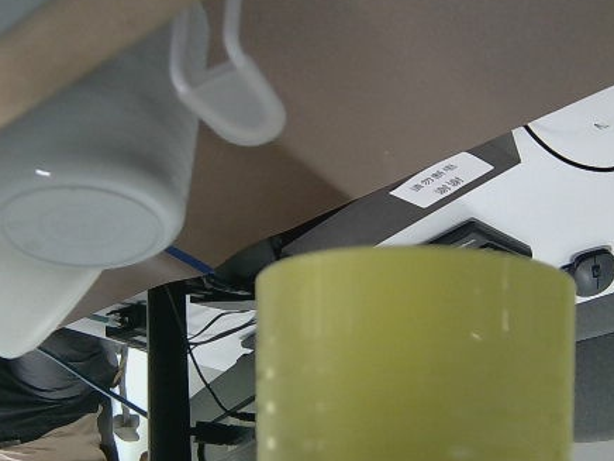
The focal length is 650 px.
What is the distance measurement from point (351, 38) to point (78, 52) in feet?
0.850

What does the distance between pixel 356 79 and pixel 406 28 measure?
4.5 centimetres

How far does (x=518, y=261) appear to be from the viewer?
0.117 m

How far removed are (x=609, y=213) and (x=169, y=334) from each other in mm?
540

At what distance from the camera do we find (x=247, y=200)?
19.40 inches

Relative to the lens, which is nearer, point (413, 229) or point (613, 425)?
point (413, 229)

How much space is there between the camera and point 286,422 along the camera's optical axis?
124mm

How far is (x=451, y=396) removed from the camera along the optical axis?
111mm

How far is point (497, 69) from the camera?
1.276 feet

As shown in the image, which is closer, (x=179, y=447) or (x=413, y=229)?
(x=179, y=447)

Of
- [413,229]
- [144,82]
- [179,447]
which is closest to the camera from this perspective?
[144,82]

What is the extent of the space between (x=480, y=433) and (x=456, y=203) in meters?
0.629

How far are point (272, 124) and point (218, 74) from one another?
0.019 meters

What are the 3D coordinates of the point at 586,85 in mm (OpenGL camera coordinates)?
(180, 93, -407)

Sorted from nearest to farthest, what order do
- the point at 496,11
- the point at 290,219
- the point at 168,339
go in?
the point at 496,11 < the point at 290,219 < the point at 168,339

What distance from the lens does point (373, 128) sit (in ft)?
1.408

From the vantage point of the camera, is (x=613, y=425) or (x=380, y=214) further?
(x=613, y=425)

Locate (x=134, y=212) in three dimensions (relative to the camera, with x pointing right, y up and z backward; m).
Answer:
(-0.049, 0.005, -0.188)

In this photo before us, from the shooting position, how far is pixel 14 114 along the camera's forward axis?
132 mm

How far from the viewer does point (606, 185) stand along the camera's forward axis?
72.2cm

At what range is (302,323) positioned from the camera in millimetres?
123

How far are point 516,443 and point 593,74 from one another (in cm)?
34.6

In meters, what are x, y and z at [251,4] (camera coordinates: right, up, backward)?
(-0.028, 0.114, -0.331)
